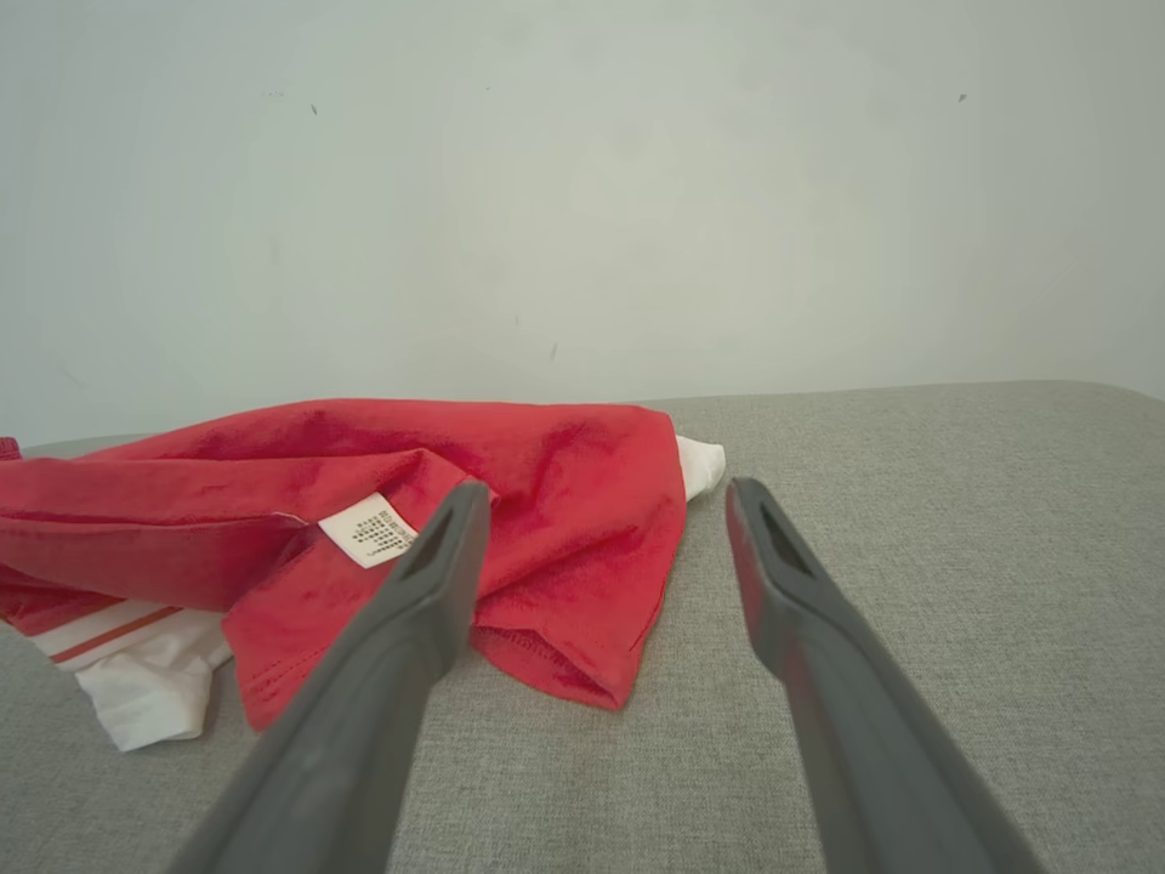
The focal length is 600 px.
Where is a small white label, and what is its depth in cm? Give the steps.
Location: (365, 529)
Opposite edges: (345, 552), (393, 509)
Size in pixels = √((393 − 345)² + (552 − 509)²) = 64 px
Actual size ≈ 2.5 cm
Distance from the camera = focal length × actual size / size in pixels = 600 × 2.5 / 64 = 23.4 cm
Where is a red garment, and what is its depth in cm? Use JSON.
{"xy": [171, 520], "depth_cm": 20.5}
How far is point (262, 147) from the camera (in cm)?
55.8
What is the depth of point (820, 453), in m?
0.359
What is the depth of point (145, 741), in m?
0.218
